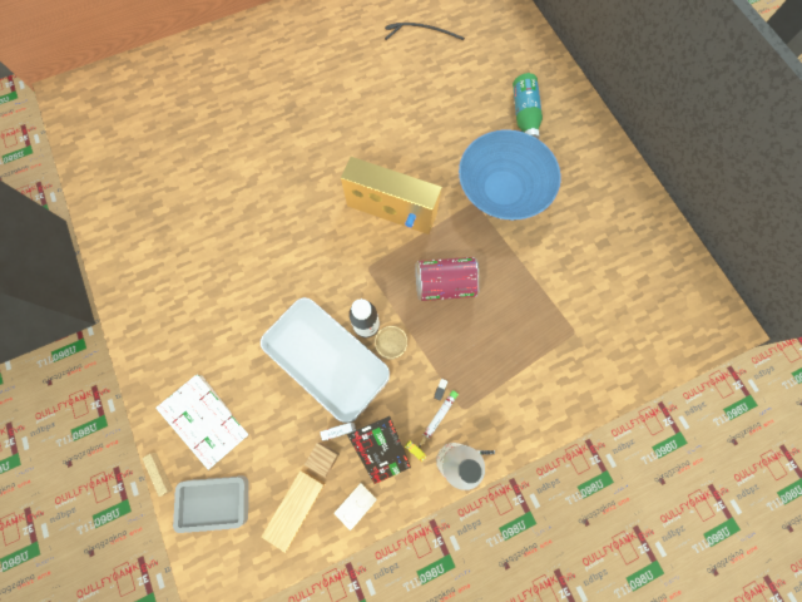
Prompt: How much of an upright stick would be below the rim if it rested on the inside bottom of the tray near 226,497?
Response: about 16 mm

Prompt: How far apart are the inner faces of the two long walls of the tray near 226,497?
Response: about 61 mm

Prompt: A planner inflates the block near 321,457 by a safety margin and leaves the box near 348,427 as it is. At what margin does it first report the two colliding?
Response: about 11 mm

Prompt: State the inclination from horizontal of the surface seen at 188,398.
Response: about 10°

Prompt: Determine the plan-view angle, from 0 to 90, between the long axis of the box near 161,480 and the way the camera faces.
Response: about 33°

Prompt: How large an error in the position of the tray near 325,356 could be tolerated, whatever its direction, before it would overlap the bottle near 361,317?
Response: about 11 mm

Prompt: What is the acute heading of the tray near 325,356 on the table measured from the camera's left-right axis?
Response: about 41°

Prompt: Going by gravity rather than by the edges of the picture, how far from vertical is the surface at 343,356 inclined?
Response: about 90°

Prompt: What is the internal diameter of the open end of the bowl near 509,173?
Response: about 188 mm

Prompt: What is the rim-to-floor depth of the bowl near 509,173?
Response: about 54 mm

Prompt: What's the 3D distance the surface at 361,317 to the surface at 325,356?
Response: about 148 mm

